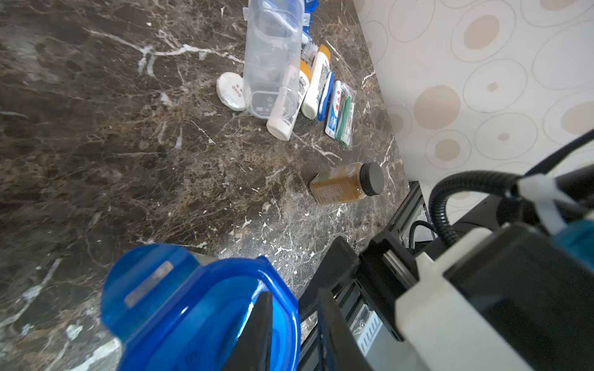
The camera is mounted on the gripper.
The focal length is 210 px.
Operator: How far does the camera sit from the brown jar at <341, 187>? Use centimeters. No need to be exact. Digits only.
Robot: 30
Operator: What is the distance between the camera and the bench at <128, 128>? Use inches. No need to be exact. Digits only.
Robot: 8
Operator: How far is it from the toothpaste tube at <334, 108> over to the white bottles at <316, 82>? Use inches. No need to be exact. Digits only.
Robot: 3
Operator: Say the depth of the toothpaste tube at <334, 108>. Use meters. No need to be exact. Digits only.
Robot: 0.39
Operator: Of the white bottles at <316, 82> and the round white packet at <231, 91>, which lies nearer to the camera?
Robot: round white packet
